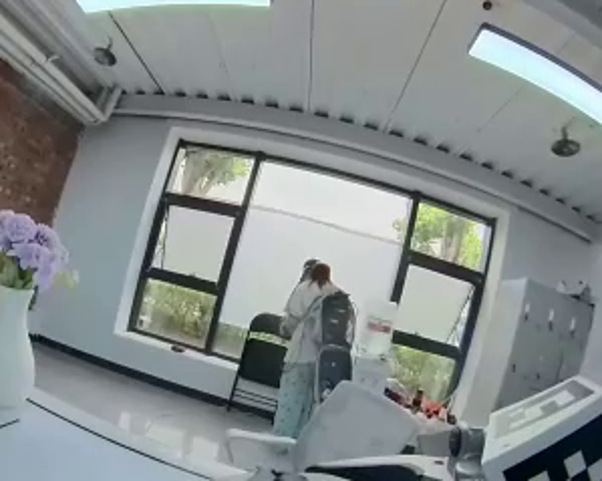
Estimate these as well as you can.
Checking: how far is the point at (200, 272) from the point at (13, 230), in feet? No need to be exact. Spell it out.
nine feet
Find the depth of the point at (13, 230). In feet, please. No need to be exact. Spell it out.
one foot
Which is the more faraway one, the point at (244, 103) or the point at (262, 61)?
the point at (244, 103)
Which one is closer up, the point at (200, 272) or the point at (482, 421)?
the point at (482, 421)
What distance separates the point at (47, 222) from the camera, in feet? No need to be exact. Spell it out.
nine feet
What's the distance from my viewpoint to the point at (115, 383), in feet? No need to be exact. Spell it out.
seven feet
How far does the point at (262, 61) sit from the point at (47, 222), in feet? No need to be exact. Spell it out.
nine feet
